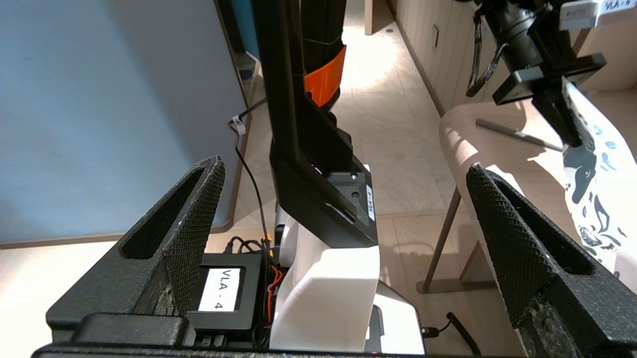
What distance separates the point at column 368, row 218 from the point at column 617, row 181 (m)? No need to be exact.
0.25
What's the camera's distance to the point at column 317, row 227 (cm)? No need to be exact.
27
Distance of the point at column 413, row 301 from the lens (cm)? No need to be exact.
113
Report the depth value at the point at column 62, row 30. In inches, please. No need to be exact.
29
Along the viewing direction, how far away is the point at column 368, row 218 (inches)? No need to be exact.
12
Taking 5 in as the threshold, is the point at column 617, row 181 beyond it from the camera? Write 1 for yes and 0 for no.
1
